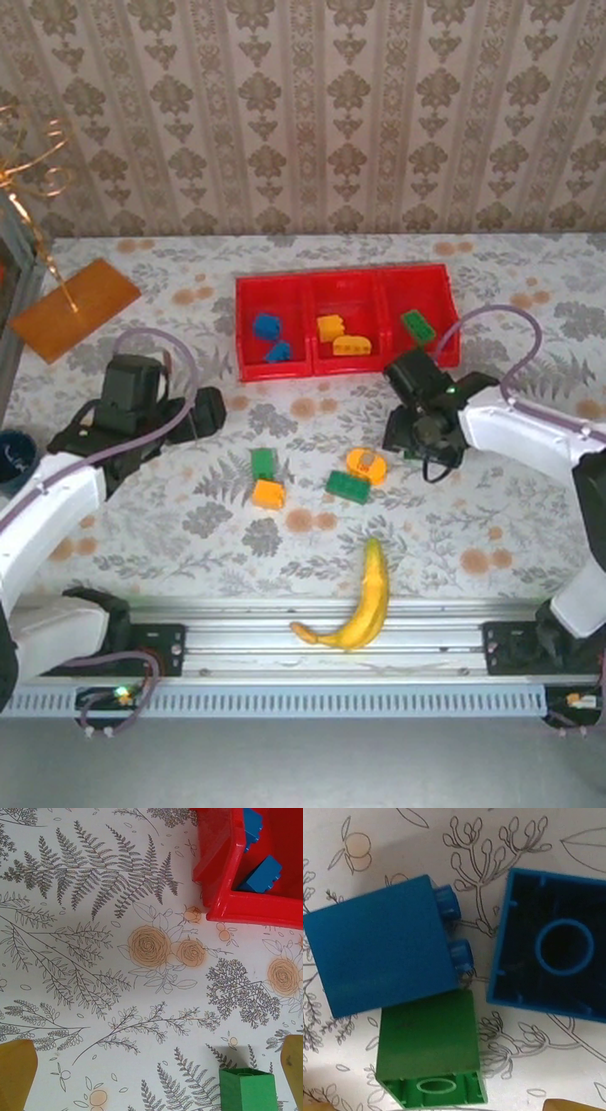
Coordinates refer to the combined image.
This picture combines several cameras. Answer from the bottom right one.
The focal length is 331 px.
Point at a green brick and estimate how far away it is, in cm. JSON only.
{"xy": [431, 1056], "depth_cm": 9.8}
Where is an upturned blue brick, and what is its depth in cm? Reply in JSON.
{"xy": [568, 947], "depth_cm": 8.2}
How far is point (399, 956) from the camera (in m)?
0.091
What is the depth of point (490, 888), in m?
0.115
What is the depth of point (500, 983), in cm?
8.0
